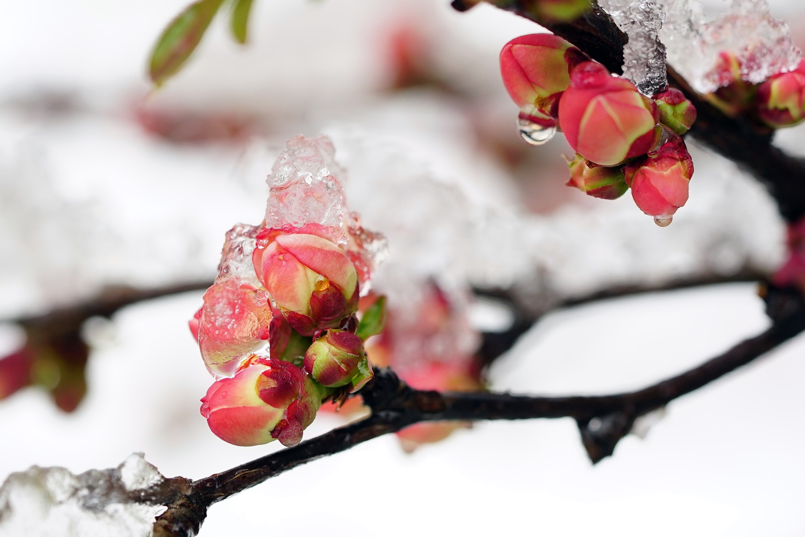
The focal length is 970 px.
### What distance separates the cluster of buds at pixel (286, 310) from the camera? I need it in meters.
It's roughly 0.093 meters from the lens.

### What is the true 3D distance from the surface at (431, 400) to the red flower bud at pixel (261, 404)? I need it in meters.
Looks like 0.024 meters.

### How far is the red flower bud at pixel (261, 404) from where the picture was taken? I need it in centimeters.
The depth is 8.7 centimeters.

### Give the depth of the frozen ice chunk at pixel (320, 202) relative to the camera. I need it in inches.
Approximately 3.9 inches.

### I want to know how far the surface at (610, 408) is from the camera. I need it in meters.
About 0.115 meters from the camera.

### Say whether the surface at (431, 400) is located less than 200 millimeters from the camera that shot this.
Yes

